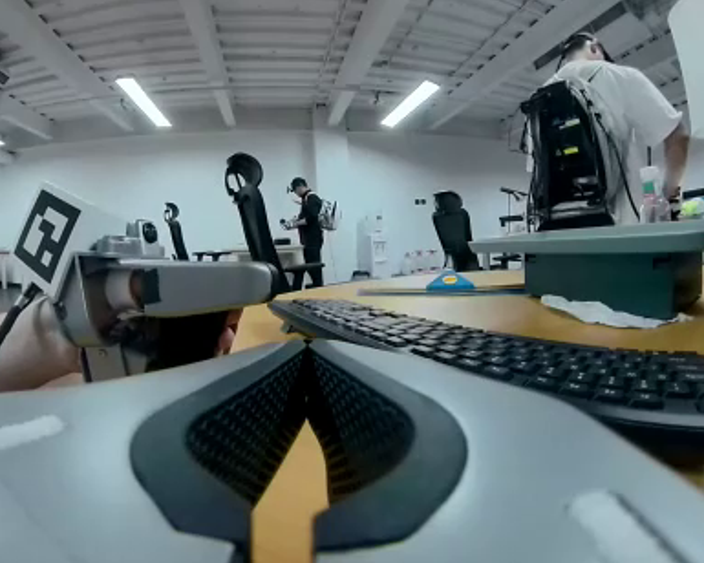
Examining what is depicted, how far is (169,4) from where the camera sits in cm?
115.2

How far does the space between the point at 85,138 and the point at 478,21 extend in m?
5.11

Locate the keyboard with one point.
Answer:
[518, 362]

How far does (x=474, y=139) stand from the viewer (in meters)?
3.78

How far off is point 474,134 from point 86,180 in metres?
5.85

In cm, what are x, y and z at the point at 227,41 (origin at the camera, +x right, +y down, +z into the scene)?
(-114.5, -221.5, 178.5)

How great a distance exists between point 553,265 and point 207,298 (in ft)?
1.43

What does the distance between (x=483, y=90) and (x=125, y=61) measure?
4.04 metres

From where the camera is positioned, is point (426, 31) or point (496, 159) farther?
point (496, 159)

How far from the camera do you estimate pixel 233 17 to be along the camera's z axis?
1.50 metres

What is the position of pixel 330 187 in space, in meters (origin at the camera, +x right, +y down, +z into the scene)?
(-0.275, -1.221, 3.451)

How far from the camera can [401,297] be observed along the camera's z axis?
0.53 m

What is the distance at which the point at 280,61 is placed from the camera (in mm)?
2236

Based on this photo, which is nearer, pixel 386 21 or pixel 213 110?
pixel 386 21

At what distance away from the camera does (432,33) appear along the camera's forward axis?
1902mm

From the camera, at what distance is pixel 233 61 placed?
2.10m

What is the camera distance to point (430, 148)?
367.3cm

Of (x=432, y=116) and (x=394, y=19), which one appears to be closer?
(x=394, y=19)
